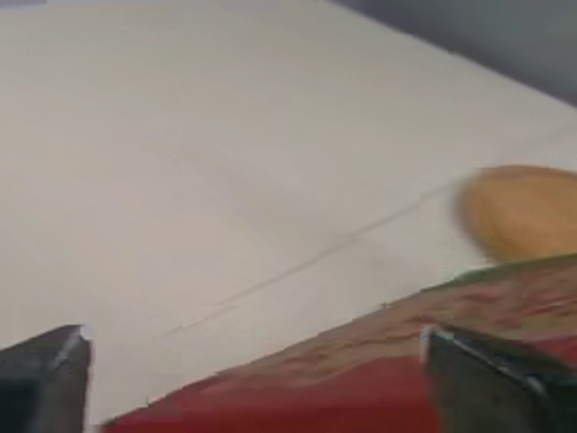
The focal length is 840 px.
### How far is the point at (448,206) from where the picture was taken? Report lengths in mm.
561 mm

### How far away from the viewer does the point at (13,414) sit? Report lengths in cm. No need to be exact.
7 cm

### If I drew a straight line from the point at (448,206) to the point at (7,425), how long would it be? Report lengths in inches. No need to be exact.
20 in

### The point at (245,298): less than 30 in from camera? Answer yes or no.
Yes

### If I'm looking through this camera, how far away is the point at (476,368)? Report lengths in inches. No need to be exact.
4 in

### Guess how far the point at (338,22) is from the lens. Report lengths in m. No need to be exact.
0.85 m

